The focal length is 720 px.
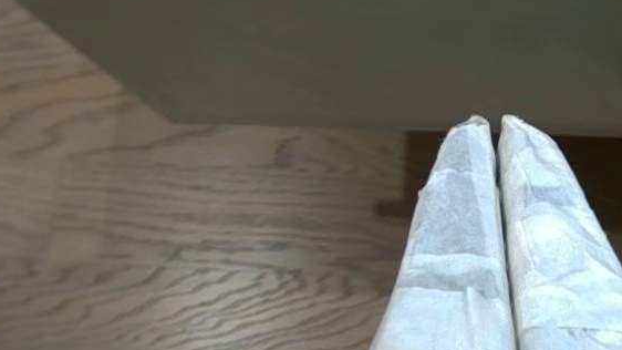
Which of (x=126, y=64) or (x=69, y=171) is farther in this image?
(x=69, y=171)

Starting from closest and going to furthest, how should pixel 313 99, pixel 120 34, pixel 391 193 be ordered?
pixel 120 34 < pixel 313 99 < pixel 391 193

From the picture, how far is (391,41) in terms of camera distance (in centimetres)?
38.5

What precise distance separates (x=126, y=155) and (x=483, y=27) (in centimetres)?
71.0

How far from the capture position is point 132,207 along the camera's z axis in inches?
38.29

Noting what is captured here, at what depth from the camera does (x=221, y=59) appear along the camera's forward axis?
434mm

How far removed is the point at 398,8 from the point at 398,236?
1.900ft

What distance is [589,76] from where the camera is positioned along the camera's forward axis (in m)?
0.40

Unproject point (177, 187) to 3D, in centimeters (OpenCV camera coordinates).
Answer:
(-16.4, 1.7, 96.9)

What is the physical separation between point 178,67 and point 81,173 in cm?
58.5

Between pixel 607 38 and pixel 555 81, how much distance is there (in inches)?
2.46

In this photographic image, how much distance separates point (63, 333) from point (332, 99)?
0.61 metres

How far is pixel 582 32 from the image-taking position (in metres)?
0.35

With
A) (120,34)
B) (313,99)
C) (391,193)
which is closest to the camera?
(120,34)

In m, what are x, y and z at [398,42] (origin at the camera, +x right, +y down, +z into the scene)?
(0.048, -0.070, 0.387)

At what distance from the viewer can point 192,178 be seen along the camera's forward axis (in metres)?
0.97

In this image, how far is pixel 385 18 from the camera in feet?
1.18

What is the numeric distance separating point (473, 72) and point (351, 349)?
1.776 feet

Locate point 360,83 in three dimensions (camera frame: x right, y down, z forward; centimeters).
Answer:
(3.2, -5.6, 45.1)

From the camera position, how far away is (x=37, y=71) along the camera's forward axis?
3.418ft

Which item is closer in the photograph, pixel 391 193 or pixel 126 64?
pixel 126 64

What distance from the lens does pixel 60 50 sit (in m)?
1.04

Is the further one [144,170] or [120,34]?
[144,170]
